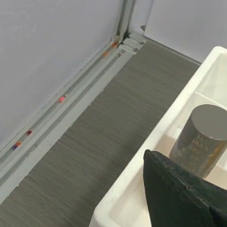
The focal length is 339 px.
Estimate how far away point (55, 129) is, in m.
0.601
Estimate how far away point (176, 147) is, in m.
0.230
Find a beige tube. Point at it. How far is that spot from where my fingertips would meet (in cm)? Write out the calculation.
Where the fingertips would meet: pixel (69, 157), depth ≈ 14.9 cm
Beige tube: pixel (206, 138), depth ≈ 20.4 cm
Forward = object depth - fingertip depth = 20.4 - 14.9 = 5.5 cm
Right of the fingertips ≈ 8.1 cm
Down from the fingertips ≈ -0.5 cm
Straight-line distance = √(forward² + right² + down²) = √(5.5² + 8.1² + (-0.5)²) = 9.8 cm
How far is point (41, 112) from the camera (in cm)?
65.6
